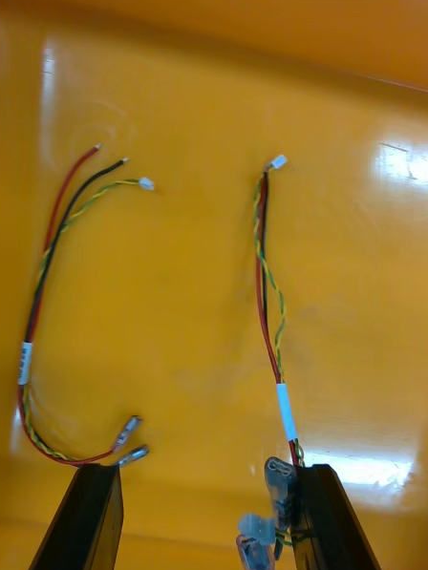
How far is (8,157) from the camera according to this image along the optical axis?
0.17m

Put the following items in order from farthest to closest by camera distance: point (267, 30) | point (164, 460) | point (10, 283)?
point (164, 460) > point (10, 283) > point (267, 30)

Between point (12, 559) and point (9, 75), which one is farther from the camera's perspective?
point (12, 559)

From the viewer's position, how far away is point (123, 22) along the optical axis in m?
0.16

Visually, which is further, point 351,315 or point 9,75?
point 351,315

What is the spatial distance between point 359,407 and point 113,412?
13.4 centimetres

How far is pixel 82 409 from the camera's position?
19.6 centimetres

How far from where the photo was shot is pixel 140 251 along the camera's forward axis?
0.590 feet

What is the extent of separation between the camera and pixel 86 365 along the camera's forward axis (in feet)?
0.63

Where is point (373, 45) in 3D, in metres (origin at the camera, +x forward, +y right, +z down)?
(0.149, 0.062, -0.094)

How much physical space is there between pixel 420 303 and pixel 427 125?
0.09m

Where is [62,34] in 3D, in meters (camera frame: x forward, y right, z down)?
(0.157, -0.063, -0.105)

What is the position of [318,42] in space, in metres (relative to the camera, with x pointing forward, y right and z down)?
(0.152, 0.042, -0.097)

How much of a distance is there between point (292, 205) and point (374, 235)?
4.3 cm

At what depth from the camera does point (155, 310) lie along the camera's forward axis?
187 mm

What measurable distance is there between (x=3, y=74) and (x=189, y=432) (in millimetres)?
192

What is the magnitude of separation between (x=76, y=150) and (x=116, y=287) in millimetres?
65

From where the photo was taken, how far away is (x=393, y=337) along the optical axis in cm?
19.8

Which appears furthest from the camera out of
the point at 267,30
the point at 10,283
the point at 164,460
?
the point at 164,460

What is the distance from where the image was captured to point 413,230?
18.6cm

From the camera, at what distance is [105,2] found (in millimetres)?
151

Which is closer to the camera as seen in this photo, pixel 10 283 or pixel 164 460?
pixel 10 283
